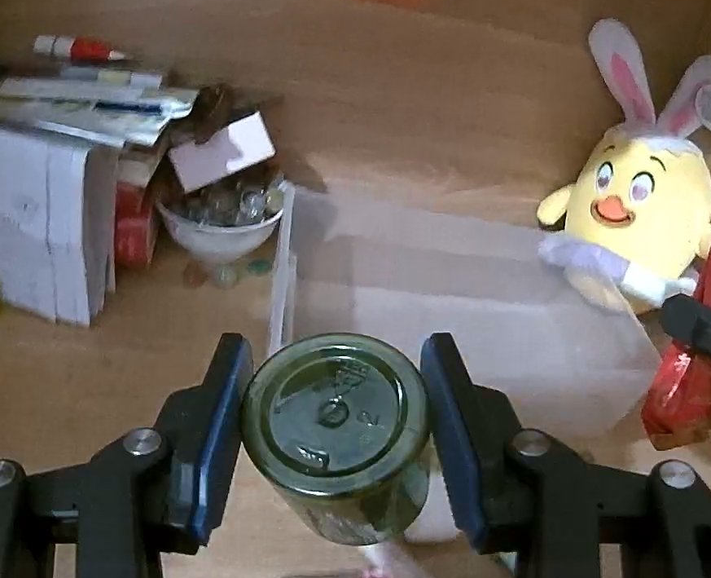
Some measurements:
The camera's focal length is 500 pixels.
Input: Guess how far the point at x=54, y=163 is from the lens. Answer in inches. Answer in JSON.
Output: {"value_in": 9.2}
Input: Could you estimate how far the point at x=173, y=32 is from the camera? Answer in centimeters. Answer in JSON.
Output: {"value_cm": 34.1}
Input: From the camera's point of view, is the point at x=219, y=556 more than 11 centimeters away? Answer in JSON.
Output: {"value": true}
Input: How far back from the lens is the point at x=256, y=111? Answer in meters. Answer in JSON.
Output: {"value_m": 0.339}
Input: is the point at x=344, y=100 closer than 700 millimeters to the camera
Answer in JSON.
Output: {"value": true}
